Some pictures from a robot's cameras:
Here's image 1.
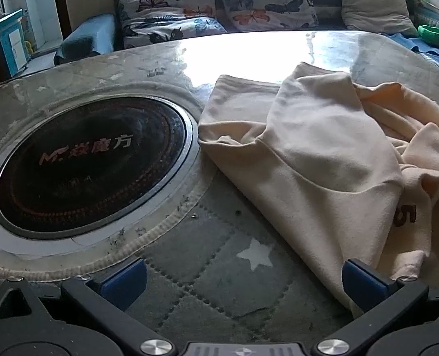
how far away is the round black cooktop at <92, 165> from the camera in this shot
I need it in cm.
28.5
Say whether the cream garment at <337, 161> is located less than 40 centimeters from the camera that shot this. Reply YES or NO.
YES.
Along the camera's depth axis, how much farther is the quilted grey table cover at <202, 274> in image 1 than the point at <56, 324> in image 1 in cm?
12.3
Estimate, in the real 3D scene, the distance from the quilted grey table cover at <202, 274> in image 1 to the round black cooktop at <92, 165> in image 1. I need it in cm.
16.7
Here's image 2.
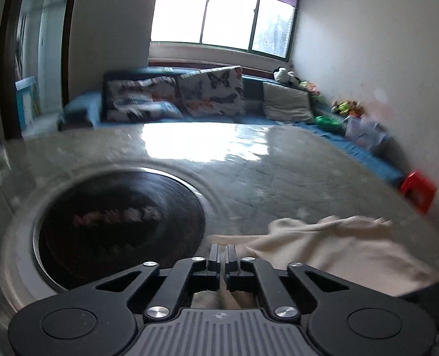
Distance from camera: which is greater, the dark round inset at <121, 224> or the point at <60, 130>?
point at <60, 130>
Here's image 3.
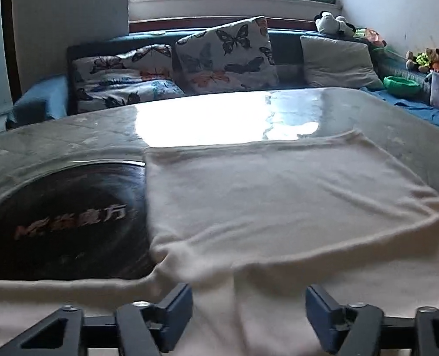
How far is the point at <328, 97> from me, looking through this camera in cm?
61.9
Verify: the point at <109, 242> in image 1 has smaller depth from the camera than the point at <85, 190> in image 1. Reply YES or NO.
YES.
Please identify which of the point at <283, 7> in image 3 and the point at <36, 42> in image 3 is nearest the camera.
point at <36, 42> in image 3
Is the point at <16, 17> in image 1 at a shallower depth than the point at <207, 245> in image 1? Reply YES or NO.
NO.
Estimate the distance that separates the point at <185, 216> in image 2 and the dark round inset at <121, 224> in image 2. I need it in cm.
8.1
